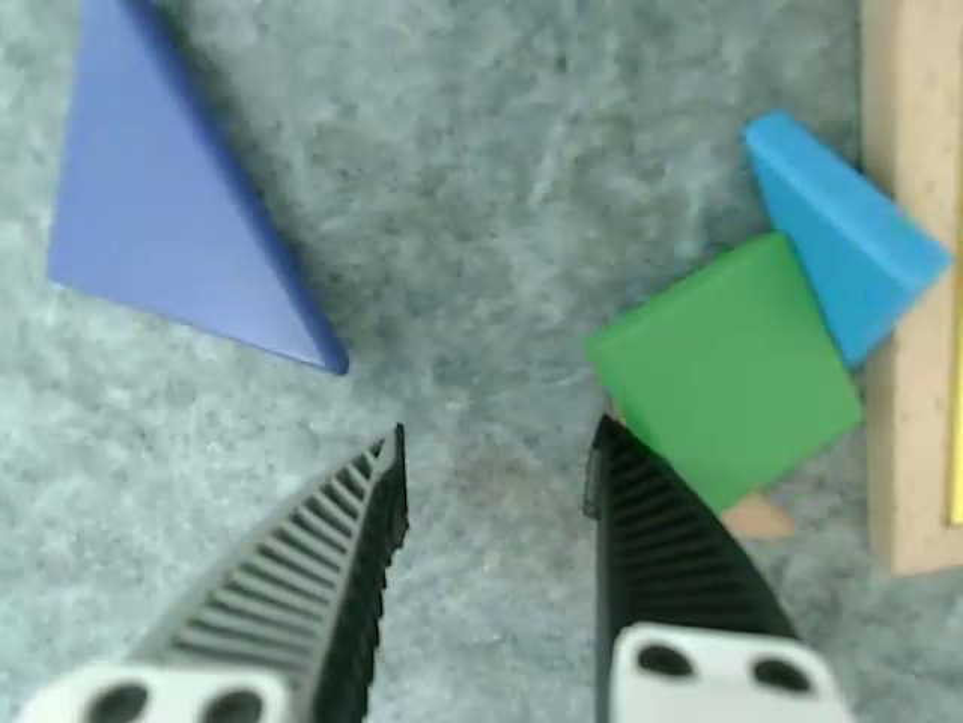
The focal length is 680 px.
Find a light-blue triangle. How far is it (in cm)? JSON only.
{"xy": [843, 249], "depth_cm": 8.9}
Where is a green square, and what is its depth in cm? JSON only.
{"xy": [726, 369], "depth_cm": 9.8}
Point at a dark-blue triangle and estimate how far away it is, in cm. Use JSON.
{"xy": [167, 211], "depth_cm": 9.2}
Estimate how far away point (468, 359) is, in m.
0.11
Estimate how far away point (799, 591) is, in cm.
13.2
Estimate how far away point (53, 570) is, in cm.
12.5
